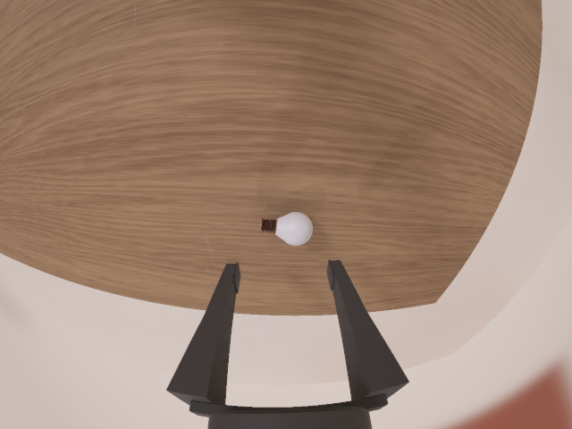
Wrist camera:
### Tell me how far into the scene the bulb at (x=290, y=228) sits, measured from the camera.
About 0.160 metres.

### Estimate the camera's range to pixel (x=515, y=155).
About 0.147 metres.

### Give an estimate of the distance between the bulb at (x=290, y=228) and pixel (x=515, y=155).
About 0.252 metres.

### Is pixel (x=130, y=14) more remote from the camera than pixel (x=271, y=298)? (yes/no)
No.

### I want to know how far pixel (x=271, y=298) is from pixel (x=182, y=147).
About 0.182 metres.

